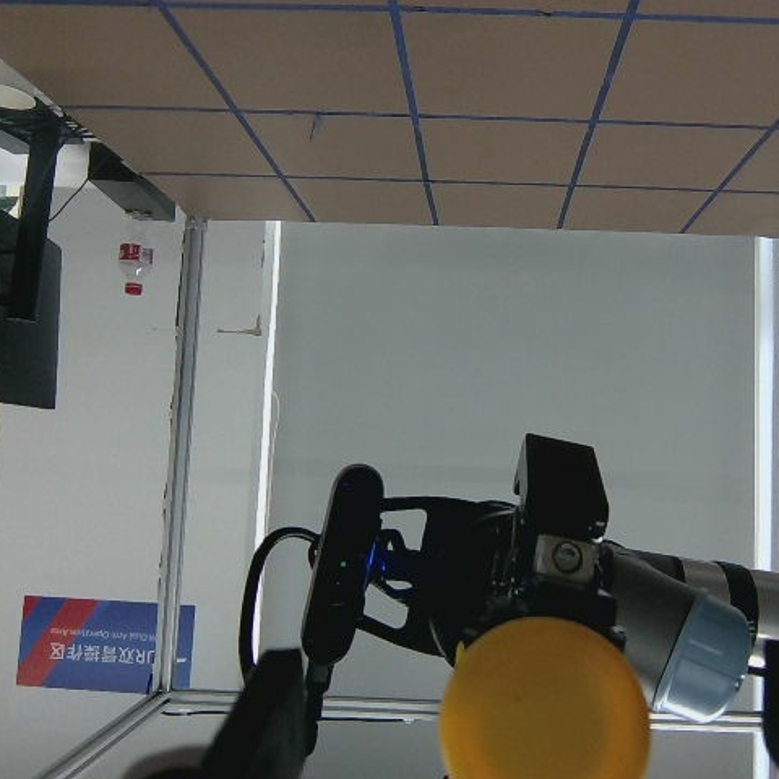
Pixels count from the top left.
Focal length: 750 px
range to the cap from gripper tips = 5 cm
